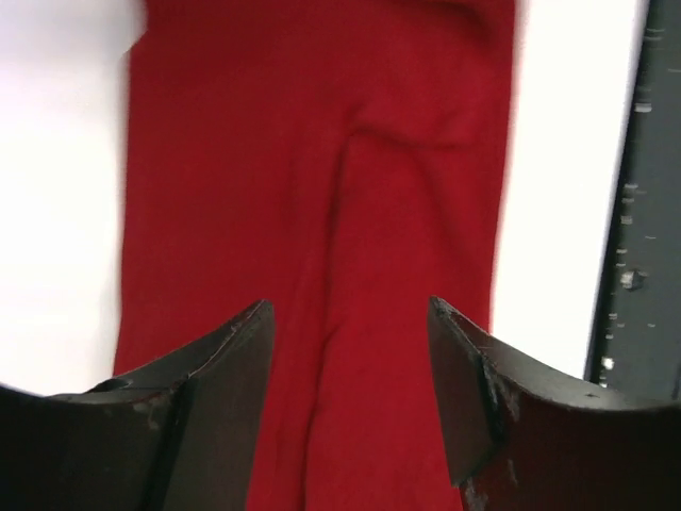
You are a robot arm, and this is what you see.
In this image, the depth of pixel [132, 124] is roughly 24.3 cm.
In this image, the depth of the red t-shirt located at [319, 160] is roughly 26.1 cm.
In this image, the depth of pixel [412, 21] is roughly 25.7 cm.
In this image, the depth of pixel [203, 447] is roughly 8.1 cm.
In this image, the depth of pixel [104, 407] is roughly 4.9 cm.
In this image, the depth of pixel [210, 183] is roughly 25.4 cm.
